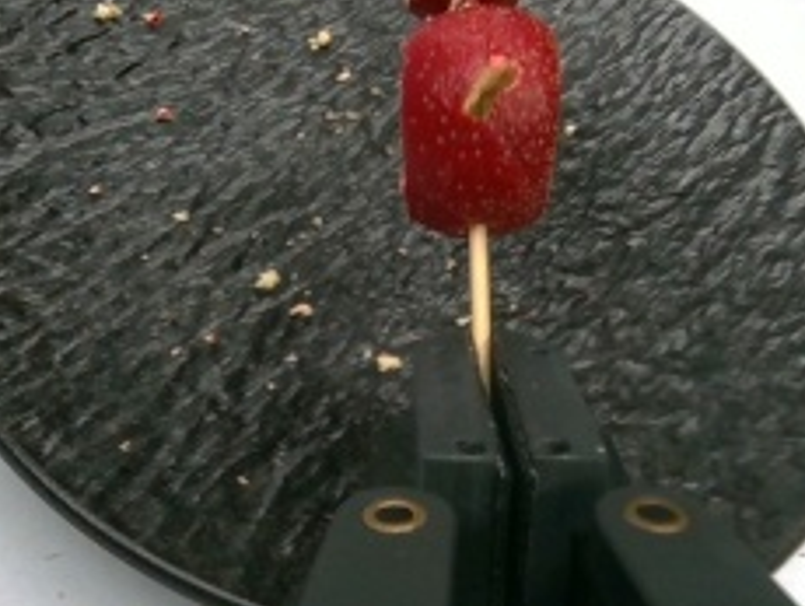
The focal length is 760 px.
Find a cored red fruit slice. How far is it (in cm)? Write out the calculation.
Location: (481, 68)
Edge pixels: (481, 8), (481, 222)
Size in pixels = 222 - 8 = 214 px
Real size ≈ 2.7 cm
Distance from the camera = focal length · real size / size in pixels = 760 · 2.7 / 214 = 9.6 cm
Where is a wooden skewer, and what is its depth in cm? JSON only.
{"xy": [481, 281], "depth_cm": 10.3}
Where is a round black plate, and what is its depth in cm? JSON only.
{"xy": [187, 411], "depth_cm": 13.0}
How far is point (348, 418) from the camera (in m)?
0.14
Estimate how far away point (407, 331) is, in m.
0.16
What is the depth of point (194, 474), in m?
0.12
